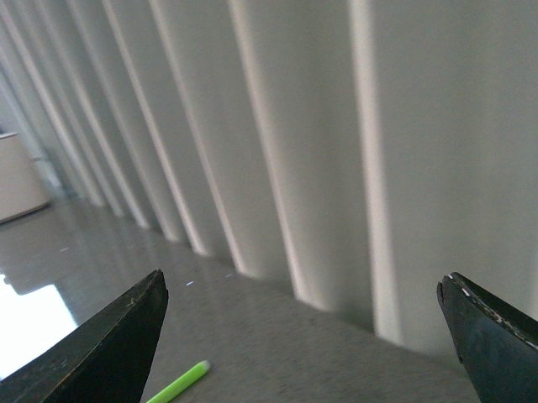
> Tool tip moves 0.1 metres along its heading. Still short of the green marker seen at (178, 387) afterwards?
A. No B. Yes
B
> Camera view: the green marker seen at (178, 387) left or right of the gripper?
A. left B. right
A
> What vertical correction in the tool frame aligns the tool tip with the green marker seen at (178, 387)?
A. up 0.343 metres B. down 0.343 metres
B
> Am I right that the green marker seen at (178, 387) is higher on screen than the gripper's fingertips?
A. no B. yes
A
